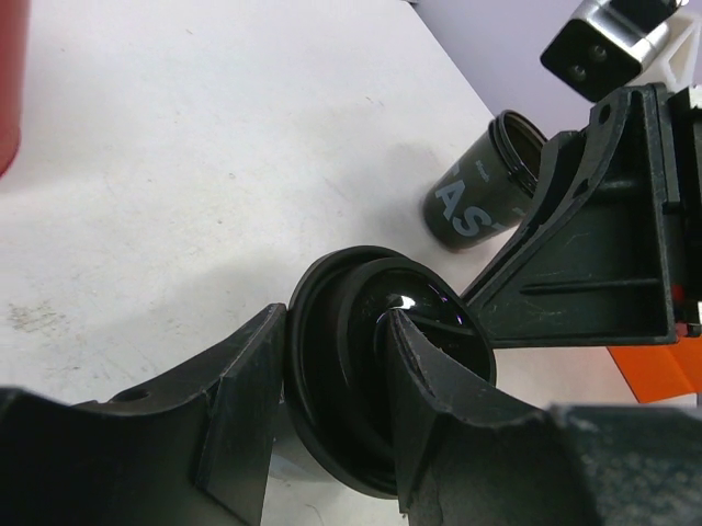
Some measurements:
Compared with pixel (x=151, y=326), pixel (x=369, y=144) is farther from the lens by 169 millimetres.
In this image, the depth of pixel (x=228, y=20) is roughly 321 millimetres.
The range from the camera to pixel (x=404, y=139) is 403 millimetres.
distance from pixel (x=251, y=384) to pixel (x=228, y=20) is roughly 316 millimetres
